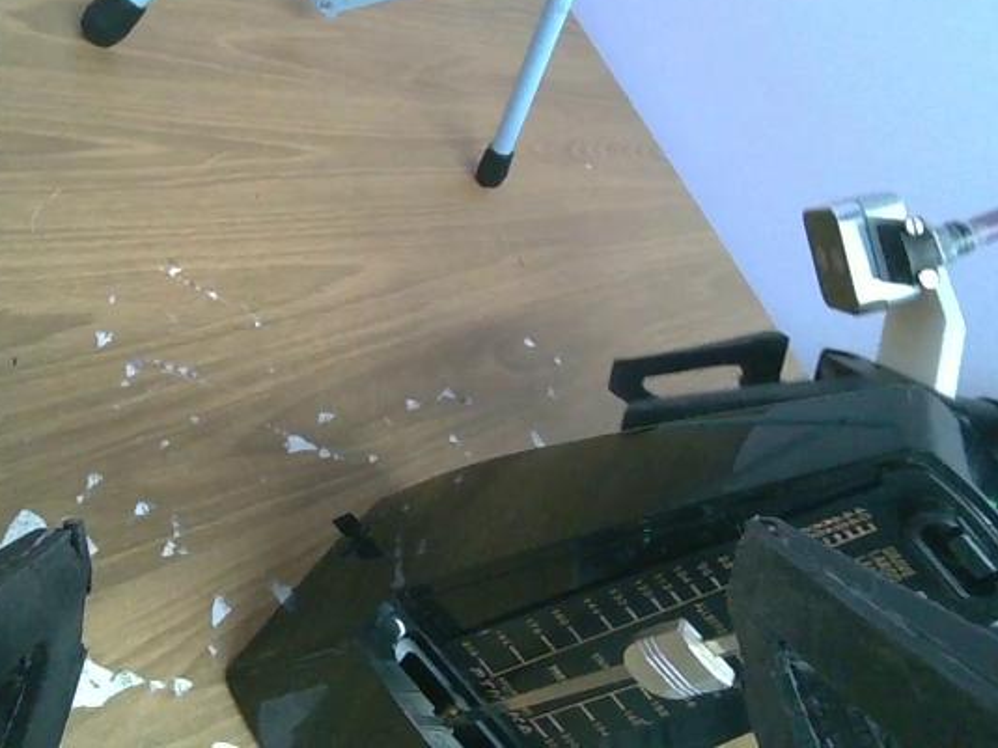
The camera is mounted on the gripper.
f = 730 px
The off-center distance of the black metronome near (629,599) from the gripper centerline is 5.1 centimetres right.
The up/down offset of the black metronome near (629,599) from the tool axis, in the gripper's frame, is 5.9 centimetres down.
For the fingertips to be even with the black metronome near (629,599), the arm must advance 5.0 centimetres.
